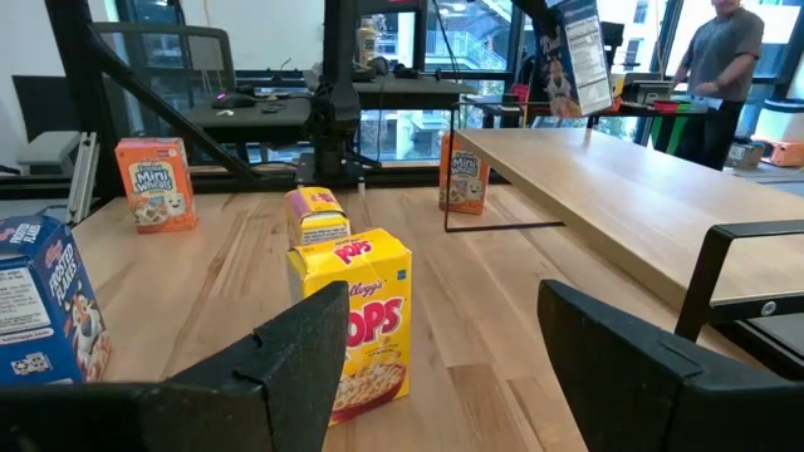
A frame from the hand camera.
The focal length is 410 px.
**Is the yellow cereal box located at 367,259 sitting left or right of the fingertips?**
left

**the move, not forward, that aims the claw at the blue cereal box located at 54,337? (Unit: cm)**
left: 24.2cm / down: 10.4cm

**How far into the scene is the blue cereal box located at 54,337, counting from the camera? (Unit: cm)**
26.2cm

**How far in the gripper's pointing direction does the yellow cereal box located at 367,259 lie beyond the fingertips? (Unit: cm)**
13.5cm

